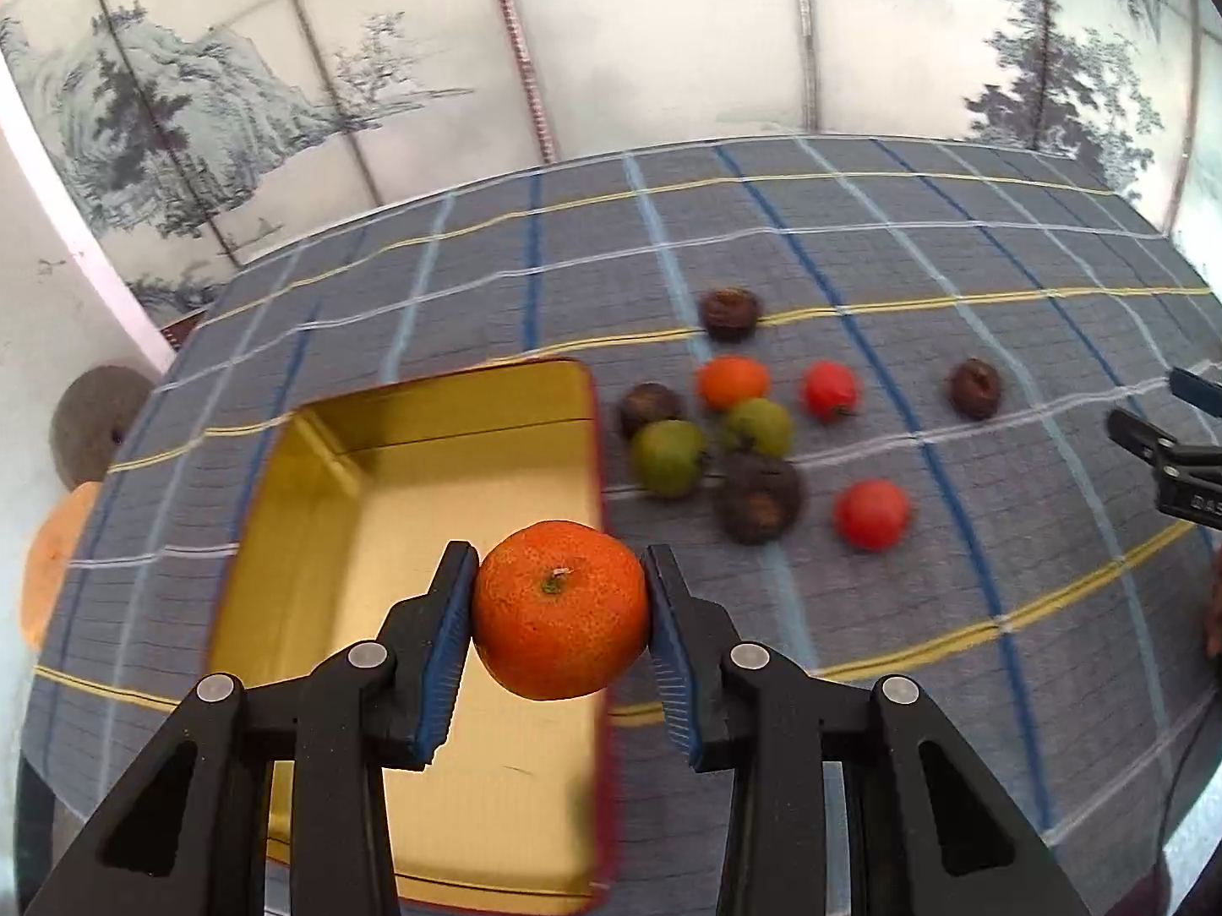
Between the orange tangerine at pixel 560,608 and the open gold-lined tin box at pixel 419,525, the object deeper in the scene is the open gold-lined tin box.
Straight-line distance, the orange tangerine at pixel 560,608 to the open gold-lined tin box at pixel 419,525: 18.7 centimetres.
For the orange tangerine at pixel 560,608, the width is 3.6 centimetres.
